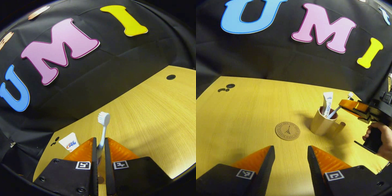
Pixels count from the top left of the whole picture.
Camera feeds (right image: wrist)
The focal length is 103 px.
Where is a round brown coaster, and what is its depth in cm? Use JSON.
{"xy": [287, 130], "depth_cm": 36.5}
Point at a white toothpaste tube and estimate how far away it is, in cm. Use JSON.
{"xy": [327, 102], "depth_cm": 32.8}
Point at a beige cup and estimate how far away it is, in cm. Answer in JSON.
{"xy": [323, 121], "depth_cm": 33.6}
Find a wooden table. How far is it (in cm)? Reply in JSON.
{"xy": [232, 122], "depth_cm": 33.5}
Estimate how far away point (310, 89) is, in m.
0.692
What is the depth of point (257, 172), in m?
0.074
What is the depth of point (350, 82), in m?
0.718
